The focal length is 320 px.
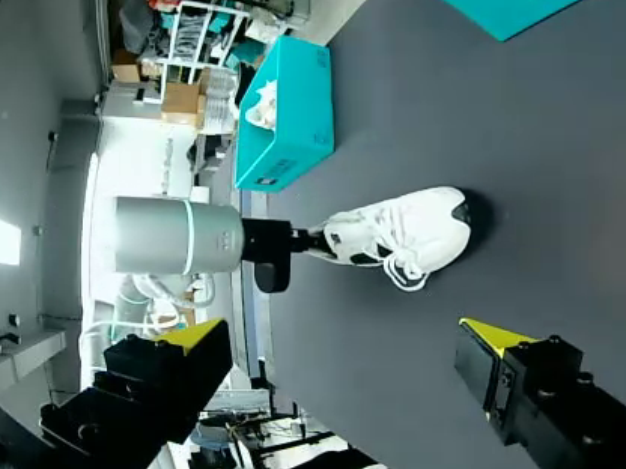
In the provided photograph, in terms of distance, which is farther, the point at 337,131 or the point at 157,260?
the point at 337,131

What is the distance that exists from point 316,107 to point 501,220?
0.489m

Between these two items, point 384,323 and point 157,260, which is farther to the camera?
point 384,323

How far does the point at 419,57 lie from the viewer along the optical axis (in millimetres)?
433

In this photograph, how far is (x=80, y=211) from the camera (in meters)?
3.935

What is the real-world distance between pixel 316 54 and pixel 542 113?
0.585 m

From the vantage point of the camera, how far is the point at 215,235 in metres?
0.392

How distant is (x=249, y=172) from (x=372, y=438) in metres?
0.682

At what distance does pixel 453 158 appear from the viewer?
38.4cm

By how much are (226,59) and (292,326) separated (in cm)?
386.9

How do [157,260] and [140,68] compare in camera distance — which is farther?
[140,68]

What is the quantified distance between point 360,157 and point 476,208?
0.928ft

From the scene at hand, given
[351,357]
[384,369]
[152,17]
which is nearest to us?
[384,369]

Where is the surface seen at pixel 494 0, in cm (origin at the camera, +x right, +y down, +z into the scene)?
(18.9, -24.9, 22.6)

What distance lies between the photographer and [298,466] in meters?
1.170

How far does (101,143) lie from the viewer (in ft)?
13.825

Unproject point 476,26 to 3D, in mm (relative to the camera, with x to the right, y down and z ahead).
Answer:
(222, -288, 325)

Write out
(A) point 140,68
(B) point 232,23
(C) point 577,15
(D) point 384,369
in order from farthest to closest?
1. (A) point 140,68
2. (B) point 232,23
3. (D) point 384,369
4. (C) point 577,15

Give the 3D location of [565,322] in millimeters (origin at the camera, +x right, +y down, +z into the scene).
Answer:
(255, 99, 240)

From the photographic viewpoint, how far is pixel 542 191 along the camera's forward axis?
27.1 centimetres

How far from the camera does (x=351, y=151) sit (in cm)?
61.2

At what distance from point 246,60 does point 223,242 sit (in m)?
3.894

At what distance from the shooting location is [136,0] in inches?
86.67
